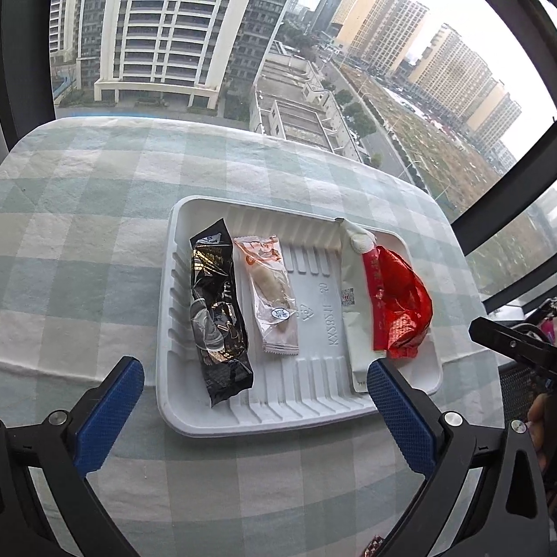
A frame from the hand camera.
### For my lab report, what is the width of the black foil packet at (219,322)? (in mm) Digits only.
37

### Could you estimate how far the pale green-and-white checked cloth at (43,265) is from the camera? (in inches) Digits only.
7.6

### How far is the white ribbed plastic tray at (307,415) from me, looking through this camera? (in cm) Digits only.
18.4

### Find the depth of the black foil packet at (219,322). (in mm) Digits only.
190

